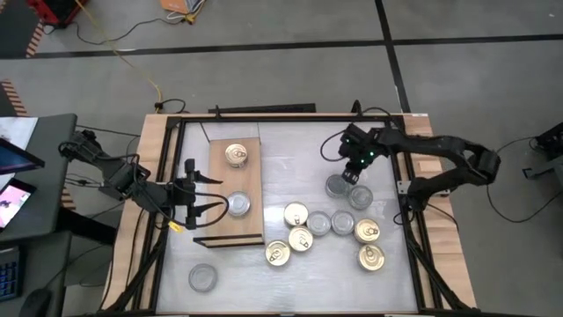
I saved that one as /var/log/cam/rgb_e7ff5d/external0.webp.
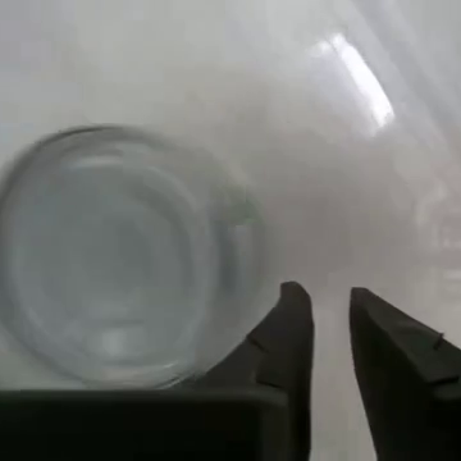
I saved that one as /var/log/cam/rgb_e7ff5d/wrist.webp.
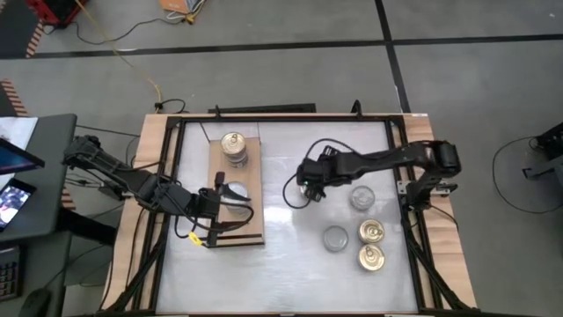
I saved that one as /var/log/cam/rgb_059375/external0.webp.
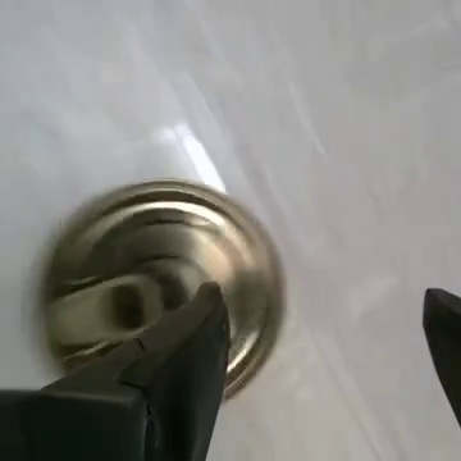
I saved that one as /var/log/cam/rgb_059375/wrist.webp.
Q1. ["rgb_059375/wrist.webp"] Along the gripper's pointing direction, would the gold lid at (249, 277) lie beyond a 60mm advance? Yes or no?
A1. yes

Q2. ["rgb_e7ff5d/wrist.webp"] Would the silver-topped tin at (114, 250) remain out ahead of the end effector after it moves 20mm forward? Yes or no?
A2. yes

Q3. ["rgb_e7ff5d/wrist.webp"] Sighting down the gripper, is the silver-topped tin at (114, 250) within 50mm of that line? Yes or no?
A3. no

